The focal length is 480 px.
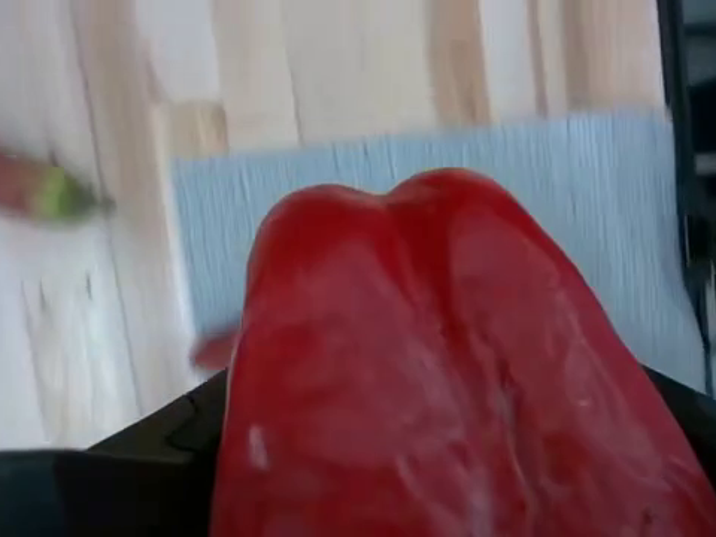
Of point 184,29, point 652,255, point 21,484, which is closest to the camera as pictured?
point 21,484

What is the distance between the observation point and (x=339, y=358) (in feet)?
0.230

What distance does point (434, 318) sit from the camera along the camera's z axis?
2.80 inches

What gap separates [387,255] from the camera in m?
0.074

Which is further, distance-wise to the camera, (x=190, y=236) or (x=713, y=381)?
(x=713, y=381)

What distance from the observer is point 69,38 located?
0.298 meters

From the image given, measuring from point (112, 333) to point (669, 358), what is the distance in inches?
15.59

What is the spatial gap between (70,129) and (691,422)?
0.339 metres

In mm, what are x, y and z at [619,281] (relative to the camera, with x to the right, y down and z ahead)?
(195, 9, 351)

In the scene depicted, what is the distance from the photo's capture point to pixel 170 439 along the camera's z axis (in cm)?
6.2

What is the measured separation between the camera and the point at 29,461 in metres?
0.037

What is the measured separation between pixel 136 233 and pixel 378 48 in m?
0.197

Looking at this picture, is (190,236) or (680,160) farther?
(680,160)

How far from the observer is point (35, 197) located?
0.276 m

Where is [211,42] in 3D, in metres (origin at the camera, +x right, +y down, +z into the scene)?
(-0.093, -0.143, 0.310)

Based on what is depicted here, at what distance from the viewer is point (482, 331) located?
2.77 inches

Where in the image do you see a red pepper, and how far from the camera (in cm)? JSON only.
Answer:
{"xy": [436, 358], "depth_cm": 6.9}

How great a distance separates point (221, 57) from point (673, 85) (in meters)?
0.327
